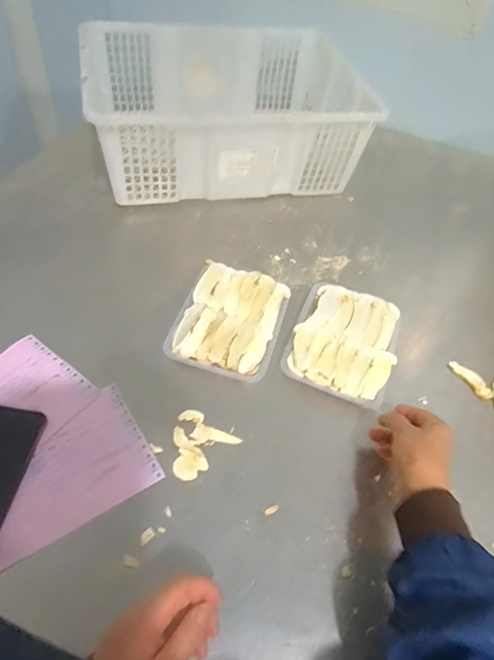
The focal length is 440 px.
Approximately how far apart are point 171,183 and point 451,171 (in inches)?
22.94

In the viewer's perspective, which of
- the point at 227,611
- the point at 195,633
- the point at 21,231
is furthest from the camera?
the point at 21,231

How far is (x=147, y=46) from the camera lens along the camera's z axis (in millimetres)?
832

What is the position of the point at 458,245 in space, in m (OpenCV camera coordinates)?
(0.369, -0.147, 0.772)

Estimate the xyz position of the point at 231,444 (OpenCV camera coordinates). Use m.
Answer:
(-0.018, 0.133, 0.516)

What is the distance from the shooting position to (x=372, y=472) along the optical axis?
1.693 feet

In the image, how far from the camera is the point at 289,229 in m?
0.761

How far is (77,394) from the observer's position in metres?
0.535

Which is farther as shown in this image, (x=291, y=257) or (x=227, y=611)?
(x=291, y=257)

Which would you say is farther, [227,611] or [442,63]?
[442,63]

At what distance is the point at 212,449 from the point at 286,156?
48.7 centimetres

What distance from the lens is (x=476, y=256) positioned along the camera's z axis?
75.9 cm

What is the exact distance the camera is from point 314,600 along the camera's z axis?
16.83 inches

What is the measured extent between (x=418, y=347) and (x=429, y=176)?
44.3cm

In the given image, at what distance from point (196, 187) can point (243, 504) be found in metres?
0.513

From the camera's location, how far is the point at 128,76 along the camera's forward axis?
0.857 m

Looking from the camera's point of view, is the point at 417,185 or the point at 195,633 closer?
the point at 195,633

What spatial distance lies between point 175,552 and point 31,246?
1.583 ft

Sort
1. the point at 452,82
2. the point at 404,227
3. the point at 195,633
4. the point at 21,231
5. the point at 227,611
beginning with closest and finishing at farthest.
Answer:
the point at 195,633 → the point at 227,611 → the point at 21,231 → the point at 404,227 → the point at 452,82

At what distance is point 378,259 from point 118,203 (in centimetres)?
44.7

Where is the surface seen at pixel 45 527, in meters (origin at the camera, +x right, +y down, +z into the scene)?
(-0.202, 0.198, 0.442)

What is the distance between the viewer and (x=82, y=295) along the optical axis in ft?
2.072

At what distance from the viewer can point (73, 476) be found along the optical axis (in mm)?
475
